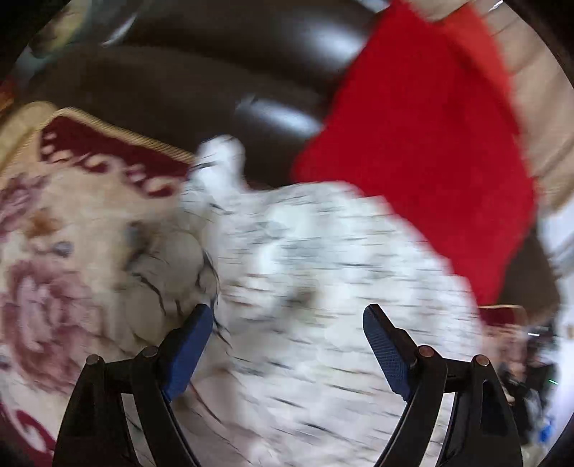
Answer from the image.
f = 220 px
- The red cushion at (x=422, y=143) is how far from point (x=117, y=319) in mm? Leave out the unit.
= 485
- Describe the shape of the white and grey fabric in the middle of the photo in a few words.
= An irregular, crumpled heap
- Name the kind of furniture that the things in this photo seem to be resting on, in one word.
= Sofa
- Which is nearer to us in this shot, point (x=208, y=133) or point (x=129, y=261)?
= point (x=129, y=261)
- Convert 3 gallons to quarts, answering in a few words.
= 12 quarts
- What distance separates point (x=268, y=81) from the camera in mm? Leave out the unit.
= 272
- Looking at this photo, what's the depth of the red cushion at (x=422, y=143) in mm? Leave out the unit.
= 304
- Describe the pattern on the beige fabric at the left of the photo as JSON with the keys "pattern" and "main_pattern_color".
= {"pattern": "floral", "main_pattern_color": "maroon"}
